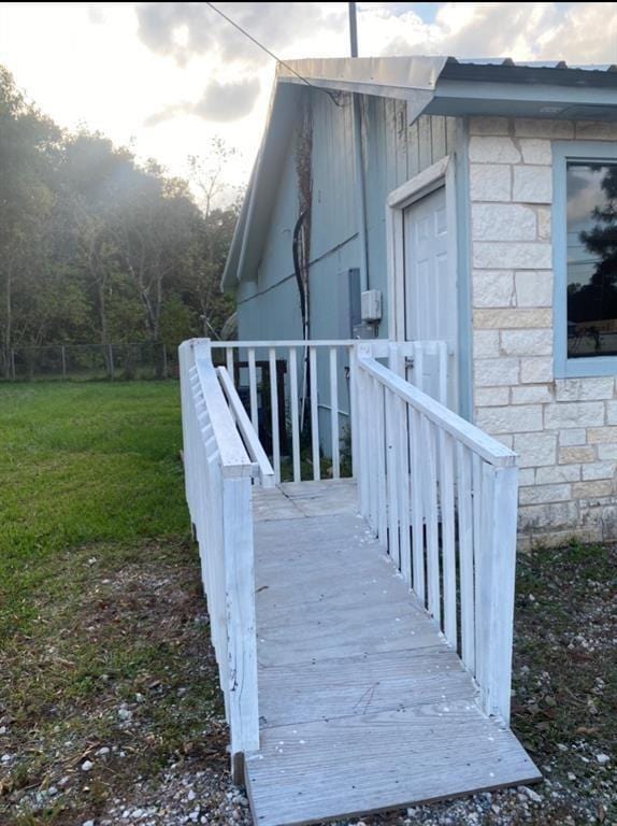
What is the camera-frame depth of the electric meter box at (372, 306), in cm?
566.8
